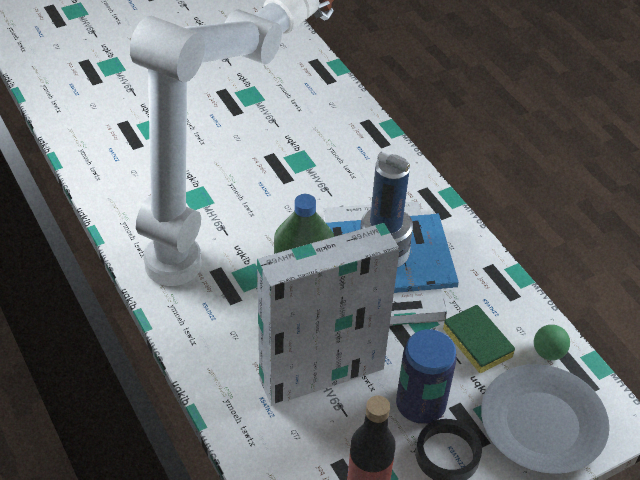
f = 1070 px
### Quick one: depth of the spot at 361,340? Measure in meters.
1.59m

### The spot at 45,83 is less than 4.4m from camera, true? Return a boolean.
true

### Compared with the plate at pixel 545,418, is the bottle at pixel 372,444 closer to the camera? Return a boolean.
true

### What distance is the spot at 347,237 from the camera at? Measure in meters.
1.47m

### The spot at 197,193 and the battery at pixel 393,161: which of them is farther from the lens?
the spot at 197,193

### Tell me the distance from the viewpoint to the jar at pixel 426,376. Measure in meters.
1.51m

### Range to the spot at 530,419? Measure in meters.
1.61m

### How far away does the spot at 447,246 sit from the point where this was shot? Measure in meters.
1.80m

